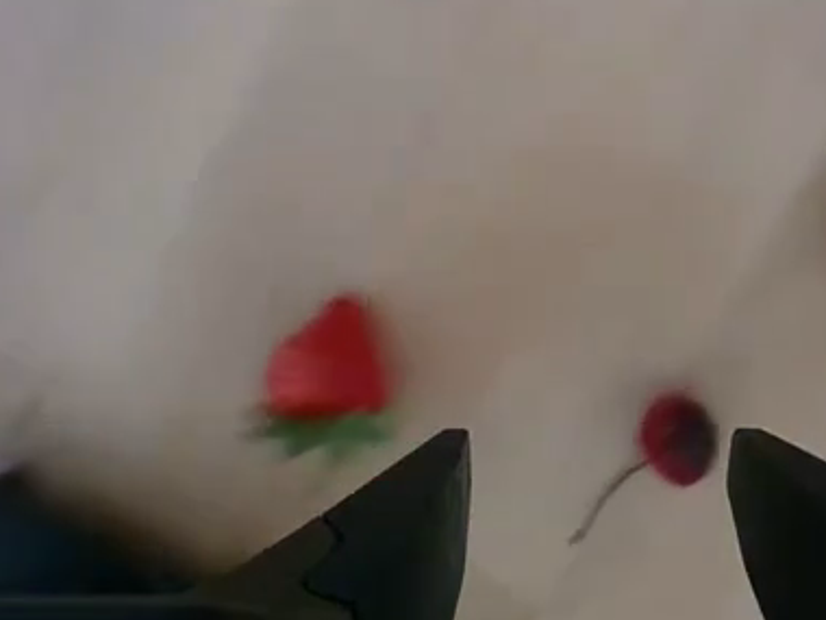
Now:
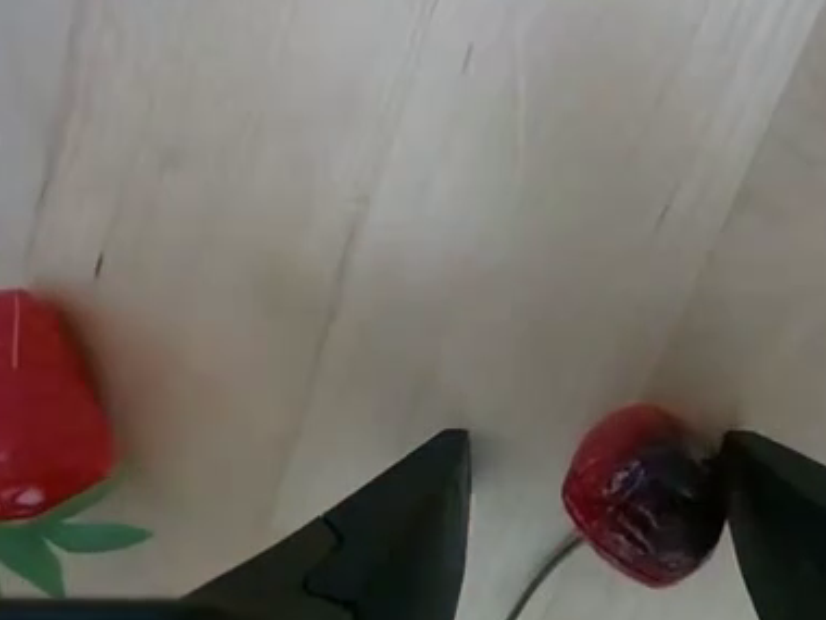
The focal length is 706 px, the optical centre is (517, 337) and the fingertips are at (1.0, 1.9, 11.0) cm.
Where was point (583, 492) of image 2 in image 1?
[649, 438]
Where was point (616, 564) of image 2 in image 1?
[661, 478]
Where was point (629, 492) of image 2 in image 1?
[672, 436]
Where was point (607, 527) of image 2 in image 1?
[659, 457]
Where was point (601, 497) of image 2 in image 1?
[657, 441]
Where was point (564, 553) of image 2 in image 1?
[630, 475]
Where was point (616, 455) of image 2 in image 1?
[665, 420]
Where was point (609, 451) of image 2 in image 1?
[662, 418]
